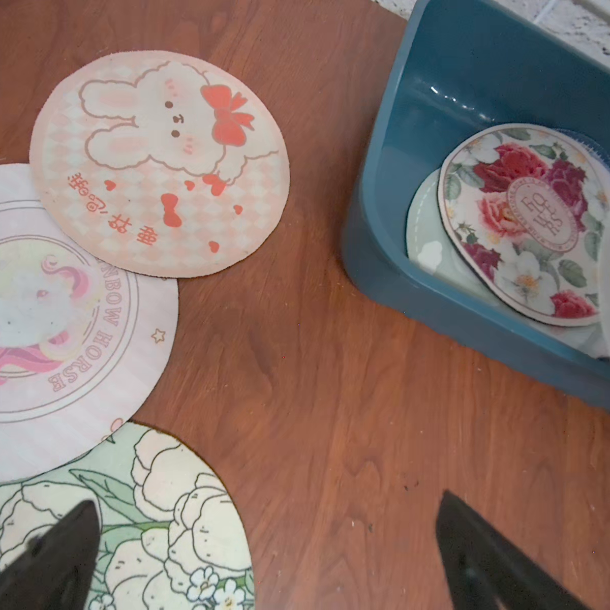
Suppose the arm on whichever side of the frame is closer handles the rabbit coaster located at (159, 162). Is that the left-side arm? Yes
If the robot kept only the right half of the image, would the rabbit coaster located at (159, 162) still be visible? No
